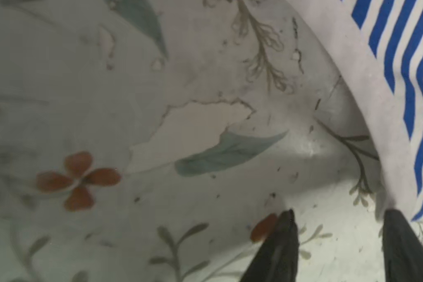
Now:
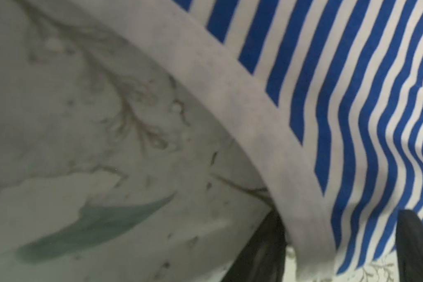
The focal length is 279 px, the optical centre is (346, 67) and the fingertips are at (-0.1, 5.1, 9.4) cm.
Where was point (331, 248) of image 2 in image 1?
[413, 194]
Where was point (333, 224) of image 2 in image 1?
[416, 171]
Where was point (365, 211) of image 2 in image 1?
out of view
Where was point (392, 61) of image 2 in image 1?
out of view
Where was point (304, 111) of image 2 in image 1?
[393, 68]
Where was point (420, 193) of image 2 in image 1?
out of view
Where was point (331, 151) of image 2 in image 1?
[415, 105]
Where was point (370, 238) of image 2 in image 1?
out of view
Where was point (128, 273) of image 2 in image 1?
[246, 197]
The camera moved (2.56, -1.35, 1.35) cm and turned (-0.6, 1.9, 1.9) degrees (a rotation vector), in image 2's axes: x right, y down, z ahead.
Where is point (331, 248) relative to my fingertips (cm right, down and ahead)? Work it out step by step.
In image 1: (413, 194)
Lens distortion: small
Corrected for the turn = (413, 194) rotated by (0.6, -1.9, -1.9) degrees = (407, 187)
Shift in x = 407 - 331 = 76 px
Pixels from centre = 407 - 346 = 61 px
Depth = (focal length · move right - pixels from centre · move ahead) / shift = (279 · 2.56 - 61 · 1.35) / 76 = (714.24 - 82.35) / 76 = 631.89 / 76 = 8.3 cm
Right of the camera ≈ -0.4 cm
Down from the camera ≈ 5.1 cm
Offset = (right, down, depth) - fingertips = (-0.4, 5.1, 8.3) - (-0.1, 5.1, 9.4) = (-0.3, 0.0, -1.1) cm
Between the fingers? yes
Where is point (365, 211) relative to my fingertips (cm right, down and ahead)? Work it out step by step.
In image 1: out of view, so can't triangulate
Estimated depth ≈ 10.2 cm
Right of the camera ≈ 0.7 cm
Down from the camera ≈ 5.0 cm
Offset = (right, down, depth) - fingertips = (0.7, 5.0, 10.2) - (-0.1, 5.1, 9.4) = (0.8, -0.1, 0.8) cm
Between the fingers? maybe
